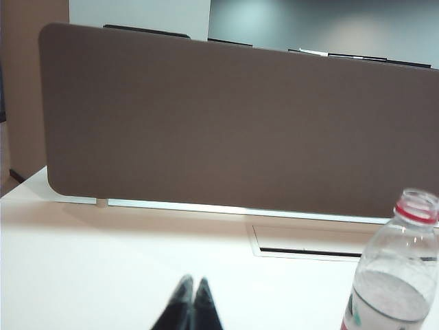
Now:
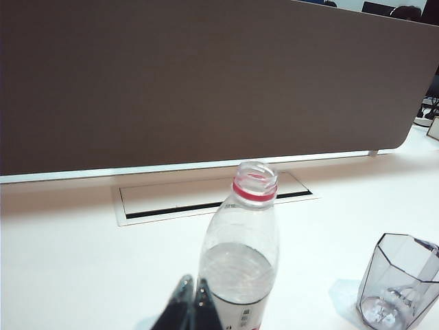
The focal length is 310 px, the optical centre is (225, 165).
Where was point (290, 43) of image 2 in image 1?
[427, 107]
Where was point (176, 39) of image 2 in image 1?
[318, 102]
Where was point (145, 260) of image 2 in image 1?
[279, 289]
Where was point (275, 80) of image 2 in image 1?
[409, 141]
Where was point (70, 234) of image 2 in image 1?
[217, 254]
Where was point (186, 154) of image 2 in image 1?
[313, 203]
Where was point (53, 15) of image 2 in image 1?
[228, 84]
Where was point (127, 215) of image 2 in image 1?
[261, 248]
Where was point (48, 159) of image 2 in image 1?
[201, 193]
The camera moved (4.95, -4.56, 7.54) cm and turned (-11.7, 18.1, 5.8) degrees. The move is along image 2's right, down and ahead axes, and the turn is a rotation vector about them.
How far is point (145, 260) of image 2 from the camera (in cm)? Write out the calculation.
In image 1: (279, 289)
Lens distortion: small
Without the rotation = (279, 289) rotated by (11.7, -18.1, -5.8) degrees = (188, 218)
Parallax in x = 188 − 145 = 43 px
Pixels from centre = 188 − 225 = -37 px
Depth = (focal length × move right − pixels from centre × move ahead) / parallax = (310 × 4.95 − (-37) × 7.54) / 43 = (1534.5 − (-278.98)) / 43 = 1813.48 / 43 = 42.2 cm
